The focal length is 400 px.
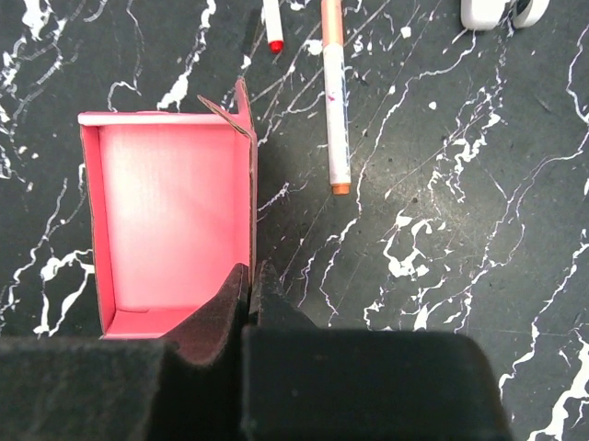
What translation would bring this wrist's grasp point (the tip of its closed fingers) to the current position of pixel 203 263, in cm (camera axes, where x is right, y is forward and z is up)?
(-3.9, 8.7, -0.6)

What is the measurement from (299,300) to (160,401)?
0.237m

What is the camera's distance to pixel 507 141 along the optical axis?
248 mm

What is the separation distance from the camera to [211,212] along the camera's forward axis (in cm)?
22.7

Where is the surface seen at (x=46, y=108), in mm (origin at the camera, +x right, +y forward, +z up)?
(-182, 282, 82)

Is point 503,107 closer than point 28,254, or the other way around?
point 503,107

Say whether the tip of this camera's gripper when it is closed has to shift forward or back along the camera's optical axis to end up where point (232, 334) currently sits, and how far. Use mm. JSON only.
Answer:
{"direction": "back", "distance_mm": 70}

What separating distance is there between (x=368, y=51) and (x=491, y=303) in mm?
176

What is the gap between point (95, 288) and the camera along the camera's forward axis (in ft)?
0.939

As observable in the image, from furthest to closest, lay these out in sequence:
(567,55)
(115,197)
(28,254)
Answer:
(28,254)
(567,55)
(115,197)

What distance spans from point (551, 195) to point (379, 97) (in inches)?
4.70

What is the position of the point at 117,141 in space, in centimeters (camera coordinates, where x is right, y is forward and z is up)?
(-9.2, 20.1, 4.1)

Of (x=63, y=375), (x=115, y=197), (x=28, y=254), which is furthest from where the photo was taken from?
(x=28, y=254)

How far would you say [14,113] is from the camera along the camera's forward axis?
286 mm

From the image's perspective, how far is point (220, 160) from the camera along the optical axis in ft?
0.711

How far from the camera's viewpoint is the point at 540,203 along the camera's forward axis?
0.248 meters

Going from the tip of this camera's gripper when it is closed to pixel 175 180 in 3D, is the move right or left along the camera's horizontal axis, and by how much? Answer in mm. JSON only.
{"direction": "left", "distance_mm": 50}

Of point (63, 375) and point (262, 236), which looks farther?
point (262, 236)

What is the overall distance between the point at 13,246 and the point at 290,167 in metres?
0.221

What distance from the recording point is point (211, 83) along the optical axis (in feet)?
0.877

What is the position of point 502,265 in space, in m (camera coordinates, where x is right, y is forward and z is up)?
(0.129, 0.253, -0.028)

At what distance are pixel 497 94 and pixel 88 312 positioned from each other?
0.315 metres

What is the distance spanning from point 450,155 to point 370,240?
0.072 m

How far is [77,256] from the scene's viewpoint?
0.286 metres

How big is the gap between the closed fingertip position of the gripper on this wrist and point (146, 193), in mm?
99

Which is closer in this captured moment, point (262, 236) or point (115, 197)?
point (115, 197)

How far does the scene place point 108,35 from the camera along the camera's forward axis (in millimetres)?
274
